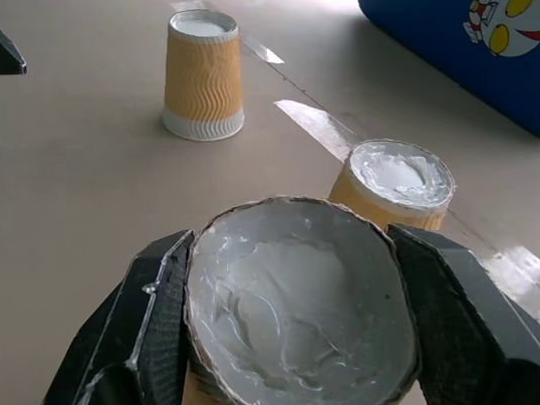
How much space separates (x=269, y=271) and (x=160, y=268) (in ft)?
0.089

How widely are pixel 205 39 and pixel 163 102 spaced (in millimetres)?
101

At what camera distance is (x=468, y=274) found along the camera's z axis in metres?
0.074

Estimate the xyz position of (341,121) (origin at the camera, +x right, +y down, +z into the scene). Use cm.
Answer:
(6.7, -7.6, 37.2)

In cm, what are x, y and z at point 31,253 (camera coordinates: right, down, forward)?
(-14.7, 3.2, 23.6)

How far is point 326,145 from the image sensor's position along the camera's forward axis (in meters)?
0.344

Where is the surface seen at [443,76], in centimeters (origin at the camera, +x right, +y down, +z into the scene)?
(19.9, -14.5, 45.9)

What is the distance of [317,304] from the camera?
0.292 ft

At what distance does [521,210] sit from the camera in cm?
31.3

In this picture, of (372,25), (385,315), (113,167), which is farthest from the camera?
(372,25)

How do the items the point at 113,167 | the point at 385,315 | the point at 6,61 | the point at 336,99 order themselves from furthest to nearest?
the point at 336,99 → the point at 113,167 → the point at 6,61 → the point at 385,315

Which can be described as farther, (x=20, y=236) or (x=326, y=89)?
(x=326, y=89)

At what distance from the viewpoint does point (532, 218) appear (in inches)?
12.11

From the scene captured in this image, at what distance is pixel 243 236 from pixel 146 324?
38 mm

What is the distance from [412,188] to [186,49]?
0.193m

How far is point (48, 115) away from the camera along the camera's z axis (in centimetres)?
33.1

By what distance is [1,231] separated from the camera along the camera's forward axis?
0.244 metres

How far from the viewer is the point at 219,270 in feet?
0.298

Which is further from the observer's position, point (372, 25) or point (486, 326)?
point (372, 25)

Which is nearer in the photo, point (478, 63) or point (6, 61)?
point (6, 61)

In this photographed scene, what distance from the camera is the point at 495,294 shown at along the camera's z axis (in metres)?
0.069

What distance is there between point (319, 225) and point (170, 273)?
0.129 ft
